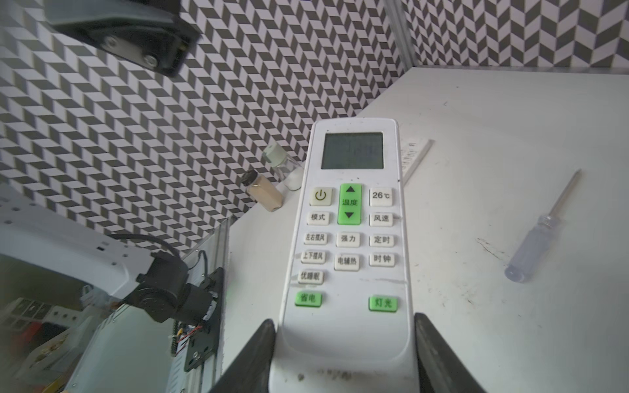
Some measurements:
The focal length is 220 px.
Using depth, how far is the screwdriver located at column 536, row 244 from the display located at column 352, row 150 in centimetres?
=> 22.8
From where this photo was taken, how far away is the white remote control located at column 346, row 333 in centimetres?
=> 8.5
